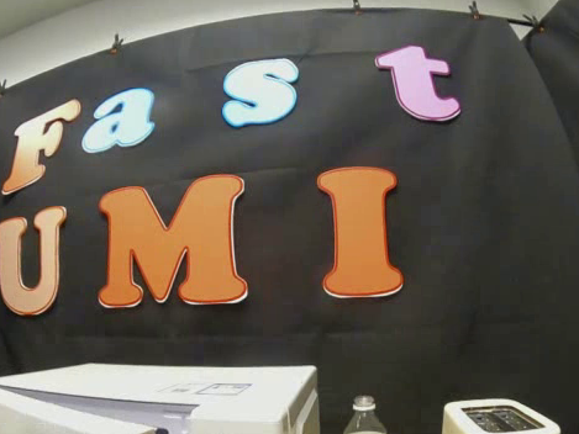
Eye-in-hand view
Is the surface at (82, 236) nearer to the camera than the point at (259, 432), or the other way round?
point at (259, 432)

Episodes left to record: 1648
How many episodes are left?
There are 1648 episodes left to record.

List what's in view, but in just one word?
Letters

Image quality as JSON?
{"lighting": "indoor, fairly even", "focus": "slightly soft", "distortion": "wide-angle"}

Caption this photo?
Colourful cut-out letters are fixed to a black backdrop above some white objects and a bottle.

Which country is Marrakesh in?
Morocco

